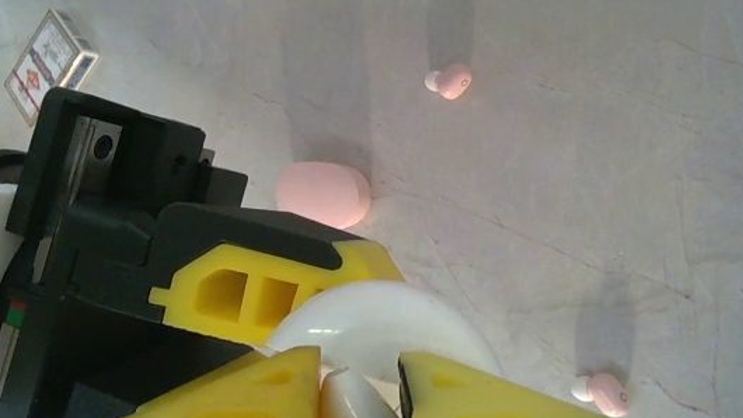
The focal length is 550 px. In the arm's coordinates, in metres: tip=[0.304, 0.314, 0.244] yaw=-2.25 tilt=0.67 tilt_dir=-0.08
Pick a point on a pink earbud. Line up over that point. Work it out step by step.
Pink earbud: pixel (449, 83)
Going straight down, the gripper lands at: (362, 378)
Error right in the image ≈ -0.040 m, ignoring height (the point only appears right of the landing spot because of the viewpoint)
Error up in the image ≈ 0.102 m
Image right, in the arm's axes = (cos(yaw), sin(yaw)) = (cos(-2.25), sin(-2.25)) = (-0.628, -0.778)
Image up, in the arm's axes = (-sin(yaw), cos(yaw)) = (0.778, -0.628)
Move = error right * image right + error up * image up = -0.040 * (-0.628, -0.778) + 0.102 * (0.778, -0.628) = (0.104, -0.033) m
Goal = tip + move = (0.304, 0.314) + (0.104, -0.033) = (0.408, 0.281) m
Distance to move = sqrt(0.104^2 + (-0.033)^2) = 0.109 m
Lined up before the move (within 0.02 m)? 0.109 >= 0.02, so no
